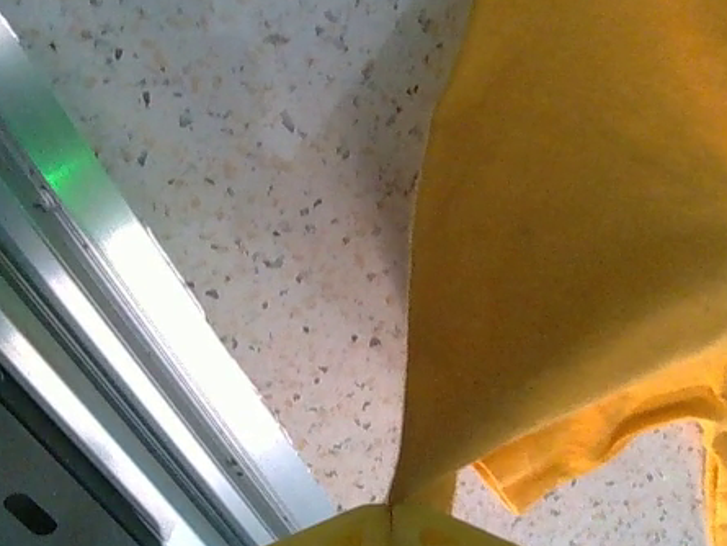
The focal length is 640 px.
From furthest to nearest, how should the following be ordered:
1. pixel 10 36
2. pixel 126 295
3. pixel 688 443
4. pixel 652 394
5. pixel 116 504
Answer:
1. pixel 688 443
2. pixel 652 394
3. pixel 116 504
4. pixel 126 295
5. pixel 10 36

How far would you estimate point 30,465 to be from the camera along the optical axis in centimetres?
15.8

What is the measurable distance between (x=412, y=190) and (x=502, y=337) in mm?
45

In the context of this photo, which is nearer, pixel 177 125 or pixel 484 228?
pixel 177 125

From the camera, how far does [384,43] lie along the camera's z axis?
15.1 centimetres

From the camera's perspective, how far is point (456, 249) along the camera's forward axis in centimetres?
16.7

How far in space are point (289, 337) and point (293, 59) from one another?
0.07 meters

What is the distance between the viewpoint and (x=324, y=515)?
0.665 feet

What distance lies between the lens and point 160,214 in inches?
5.92

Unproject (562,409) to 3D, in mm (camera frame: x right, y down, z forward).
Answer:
(55, 37, 171)

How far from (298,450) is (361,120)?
3.83 inches

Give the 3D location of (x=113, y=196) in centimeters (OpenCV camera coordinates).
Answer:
(-5.7, -1.7, 14.7)

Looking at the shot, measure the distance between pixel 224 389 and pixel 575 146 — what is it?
0.382 feet

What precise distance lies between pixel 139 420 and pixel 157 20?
0.332 feet

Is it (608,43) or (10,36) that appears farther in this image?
(608,43)

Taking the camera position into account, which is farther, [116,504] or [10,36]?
[116,504]

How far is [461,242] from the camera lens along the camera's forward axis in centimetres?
16.8

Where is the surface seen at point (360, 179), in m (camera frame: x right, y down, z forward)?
(-0.001, -0.023, 0.162)

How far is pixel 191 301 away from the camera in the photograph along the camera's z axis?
16.1 centimetres

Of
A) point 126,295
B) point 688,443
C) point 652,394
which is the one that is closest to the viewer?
point 126,295

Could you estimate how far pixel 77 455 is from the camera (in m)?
0.17

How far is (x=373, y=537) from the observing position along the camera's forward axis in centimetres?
7.7

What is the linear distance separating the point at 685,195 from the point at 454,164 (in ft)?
0.24
